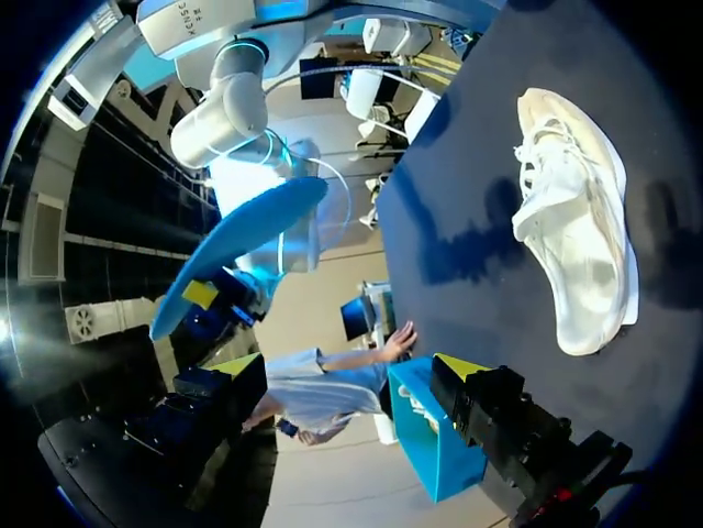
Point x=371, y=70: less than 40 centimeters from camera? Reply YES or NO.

NO

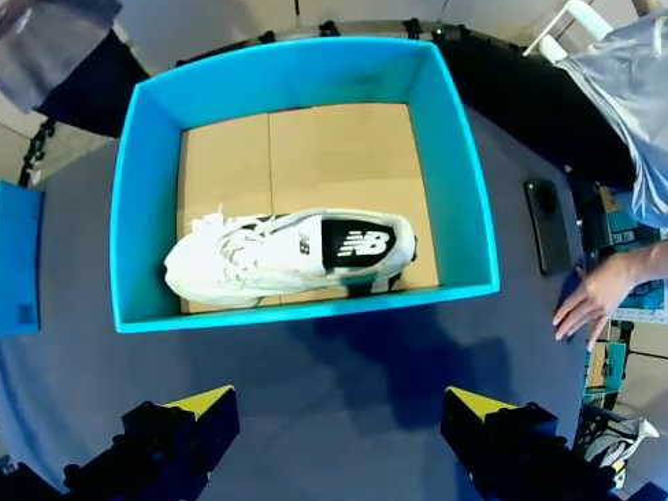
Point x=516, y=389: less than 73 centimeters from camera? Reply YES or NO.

YES

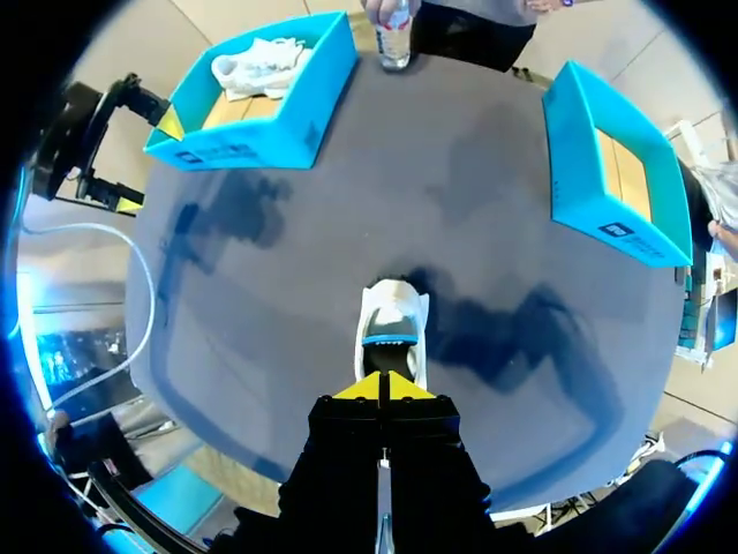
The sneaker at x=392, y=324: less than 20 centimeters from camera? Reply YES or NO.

NO

